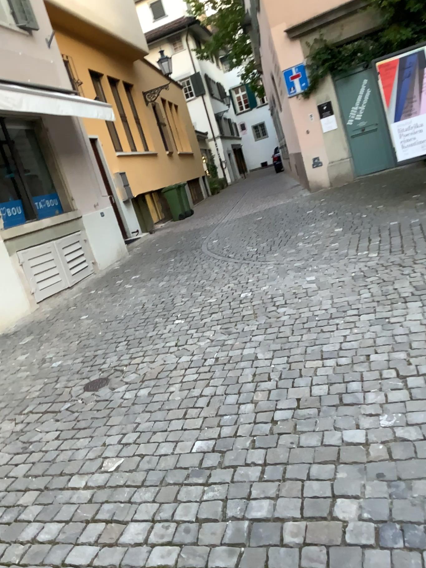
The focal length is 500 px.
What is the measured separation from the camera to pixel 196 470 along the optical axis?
2.29 meters

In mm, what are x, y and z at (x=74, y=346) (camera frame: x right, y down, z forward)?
(-1249, 562, 4496)

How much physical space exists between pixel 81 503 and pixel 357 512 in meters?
1.21

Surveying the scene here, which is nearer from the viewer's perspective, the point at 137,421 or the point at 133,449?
the point at 133,449

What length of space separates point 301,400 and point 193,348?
1.25 m

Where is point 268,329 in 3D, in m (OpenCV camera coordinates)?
(0.41, 0.34, 3.70)

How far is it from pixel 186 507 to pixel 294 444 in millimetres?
556

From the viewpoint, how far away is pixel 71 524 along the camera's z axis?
83.8 inches

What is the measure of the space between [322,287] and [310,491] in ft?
8.33

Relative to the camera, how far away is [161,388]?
3.22m

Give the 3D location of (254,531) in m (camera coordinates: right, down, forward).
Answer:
(0.15, 0.89, 1.81)

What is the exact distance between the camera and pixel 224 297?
15.6 ft

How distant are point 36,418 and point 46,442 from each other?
40cm

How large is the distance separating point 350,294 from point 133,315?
83.9 inches

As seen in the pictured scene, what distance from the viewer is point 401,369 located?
2671 mm

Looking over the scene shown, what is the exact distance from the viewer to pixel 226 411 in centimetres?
272

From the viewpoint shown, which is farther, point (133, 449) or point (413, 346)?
point (413, 346)

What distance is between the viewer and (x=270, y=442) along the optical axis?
234 centimetres

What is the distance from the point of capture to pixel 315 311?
3.82 meters

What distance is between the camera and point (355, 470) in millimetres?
2011
